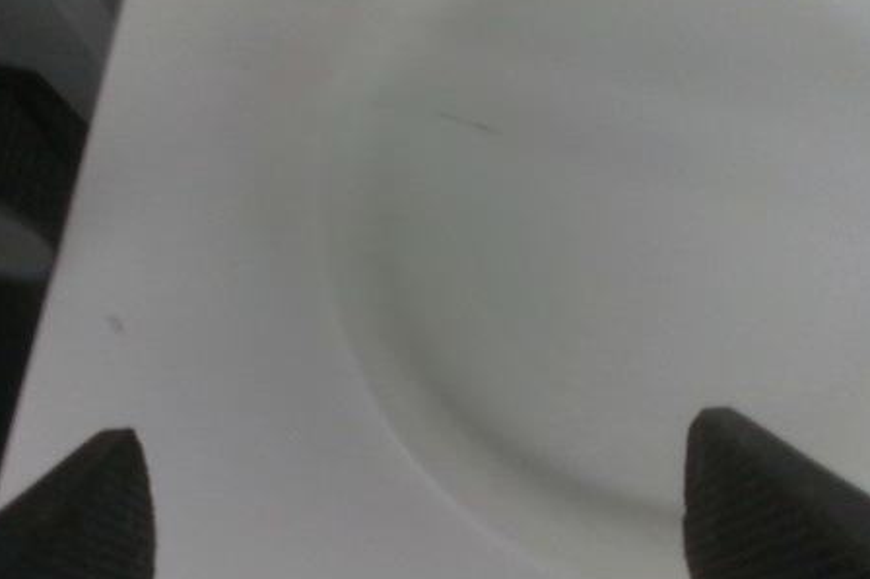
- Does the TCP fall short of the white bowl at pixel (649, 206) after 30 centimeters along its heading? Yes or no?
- no
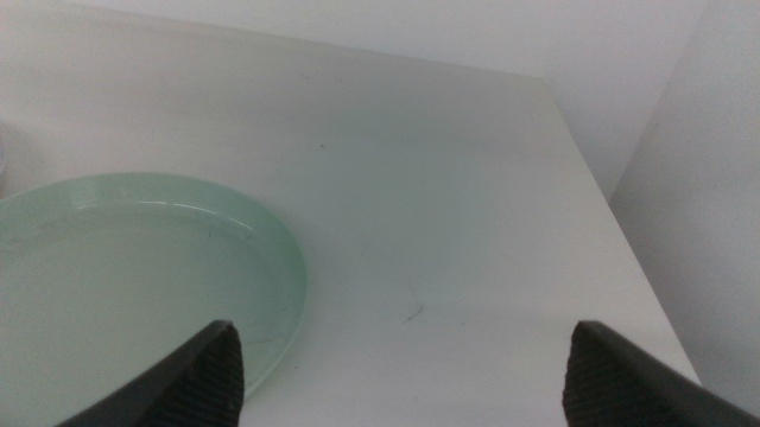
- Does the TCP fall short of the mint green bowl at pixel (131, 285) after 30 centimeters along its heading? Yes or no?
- no
